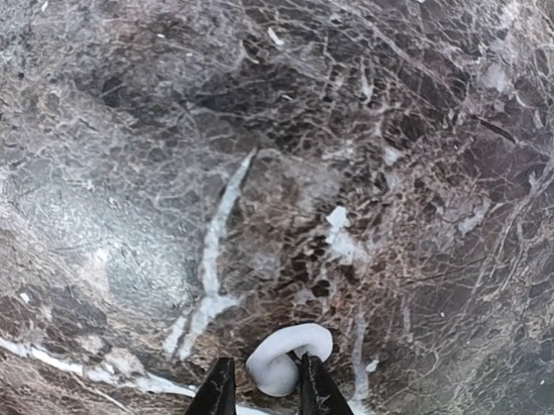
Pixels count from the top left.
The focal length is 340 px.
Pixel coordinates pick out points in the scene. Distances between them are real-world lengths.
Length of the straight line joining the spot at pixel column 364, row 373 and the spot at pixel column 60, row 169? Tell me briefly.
I'd say 0.123 metres.
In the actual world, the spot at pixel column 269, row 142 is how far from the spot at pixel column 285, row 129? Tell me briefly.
My estimate is 0.006 metres.
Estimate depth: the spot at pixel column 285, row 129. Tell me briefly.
It's 0.096 metres away.
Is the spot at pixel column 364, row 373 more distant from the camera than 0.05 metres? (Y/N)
Y
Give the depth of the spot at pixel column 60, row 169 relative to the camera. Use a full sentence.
The spot at pixel column 60, row 169 sits about 0.094 metres away.
